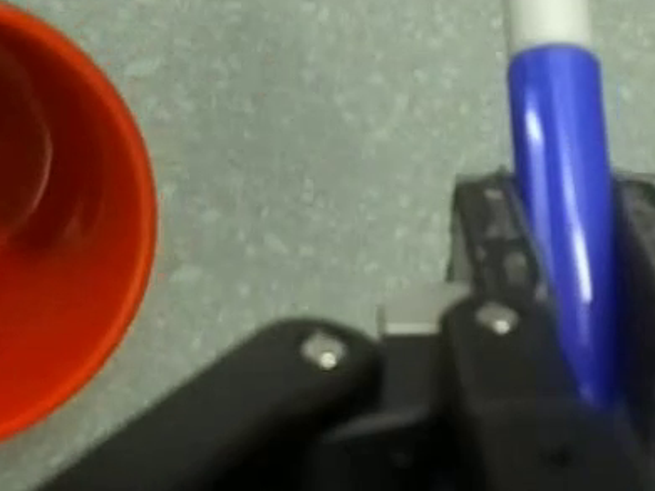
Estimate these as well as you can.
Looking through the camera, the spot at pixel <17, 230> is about 30 cm away.
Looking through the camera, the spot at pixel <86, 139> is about 27 cm away.
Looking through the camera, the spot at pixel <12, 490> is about 33 cm away.
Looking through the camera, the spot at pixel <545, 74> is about 17 cm away.
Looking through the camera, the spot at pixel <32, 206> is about 30 cm away.
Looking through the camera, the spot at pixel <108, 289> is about 25 cm away.
